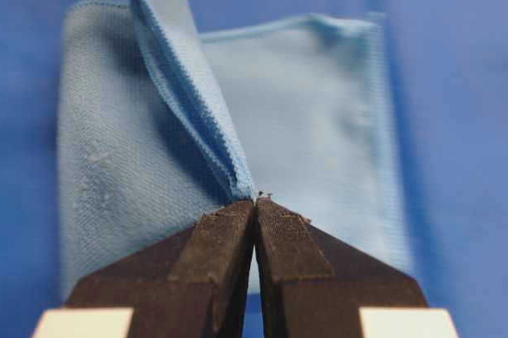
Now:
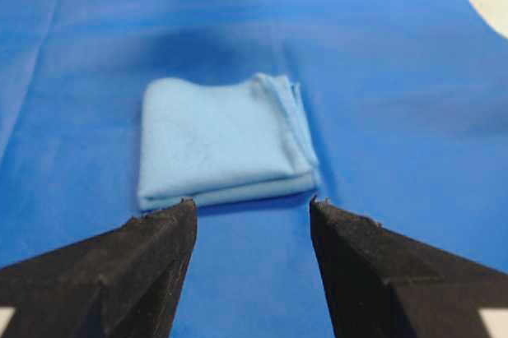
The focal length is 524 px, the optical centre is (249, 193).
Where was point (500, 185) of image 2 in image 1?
out of view
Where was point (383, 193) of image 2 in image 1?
out of view
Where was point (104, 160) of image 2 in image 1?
[29, 191]
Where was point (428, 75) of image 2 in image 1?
out of view
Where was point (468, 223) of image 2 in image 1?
out of view
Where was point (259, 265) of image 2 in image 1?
out of view
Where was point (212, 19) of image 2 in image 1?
out of view
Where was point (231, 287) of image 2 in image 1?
out of view
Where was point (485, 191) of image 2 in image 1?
out of view
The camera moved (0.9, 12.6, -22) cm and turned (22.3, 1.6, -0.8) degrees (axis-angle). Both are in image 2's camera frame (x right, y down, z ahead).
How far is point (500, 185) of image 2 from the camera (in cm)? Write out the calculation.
Match in image 1: out of view, so can't triangulate
Depth ≈ 42.0 cm
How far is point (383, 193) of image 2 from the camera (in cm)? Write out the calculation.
Match in image 1: out of view, so can't triangulate
Depth ≈ 41.9 cm
